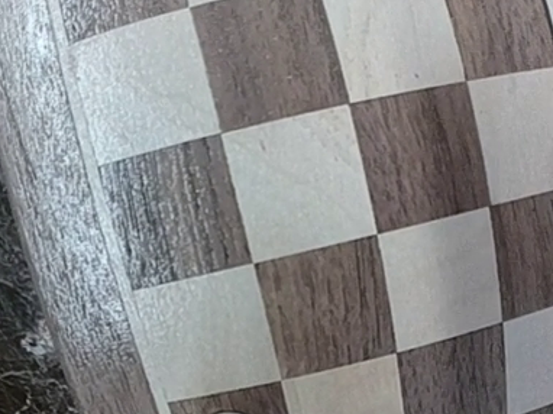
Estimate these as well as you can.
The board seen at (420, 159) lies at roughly four inches from the camera.
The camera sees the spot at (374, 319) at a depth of five inches.
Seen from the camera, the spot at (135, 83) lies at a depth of four inches.
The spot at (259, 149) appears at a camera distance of four inches.
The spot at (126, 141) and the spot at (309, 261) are two inches apart.
